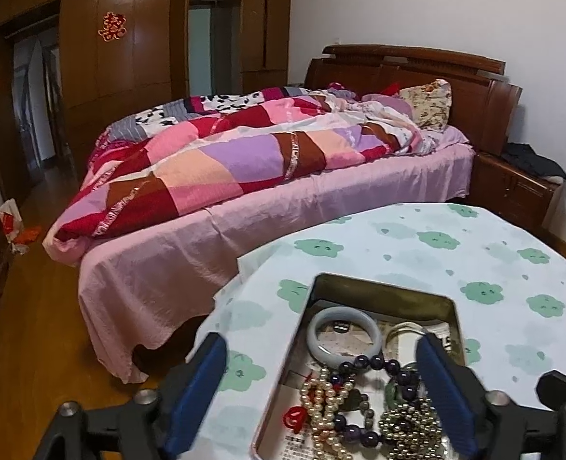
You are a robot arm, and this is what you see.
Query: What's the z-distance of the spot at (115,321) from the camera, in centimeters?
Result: Roughly 72.3 centimeters
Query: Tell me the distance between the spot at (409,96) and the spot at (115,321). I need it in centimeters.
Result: Roughly 194.8 centimeters
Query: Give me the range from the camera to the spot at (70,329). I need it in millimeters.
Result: Roughly 1028 millimeters
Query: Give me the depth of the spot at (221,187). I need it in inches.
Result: Roughly 33.6 inches
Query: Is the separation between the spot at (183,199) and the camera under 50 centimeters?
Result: Nope
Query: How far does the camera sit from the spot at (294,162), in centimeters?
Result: Roughly 98.2 centimeters
